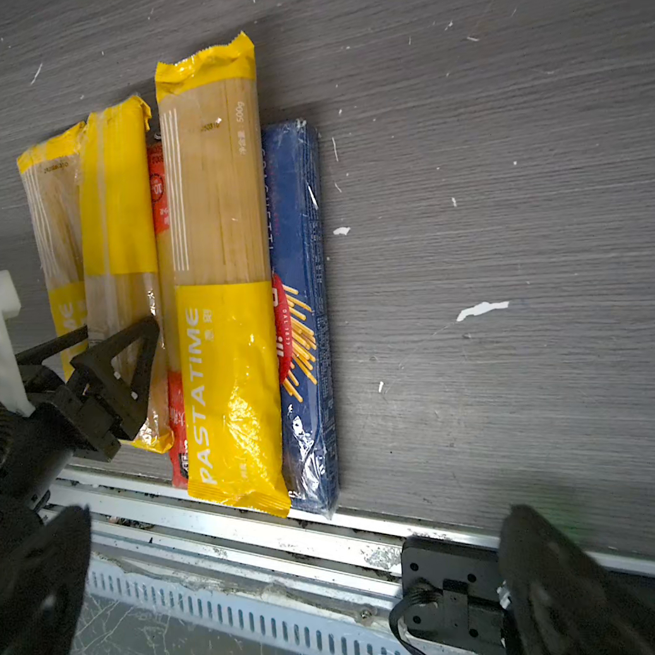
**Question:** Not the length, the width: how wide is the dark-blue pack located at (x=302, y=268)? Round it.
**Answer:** Maybe 4 centimeters.

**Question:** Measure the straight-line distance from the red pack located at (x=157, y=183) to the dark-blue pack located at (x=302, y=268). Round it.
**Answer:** Roughly 14 centimeters in a straight line.

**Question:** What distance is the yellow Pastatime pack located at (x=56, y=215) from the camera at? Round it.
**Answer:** The depth is 39 centimeters.

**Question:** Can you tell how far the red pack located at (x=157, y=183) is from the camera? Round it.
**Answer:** It's 35 centimeters away.

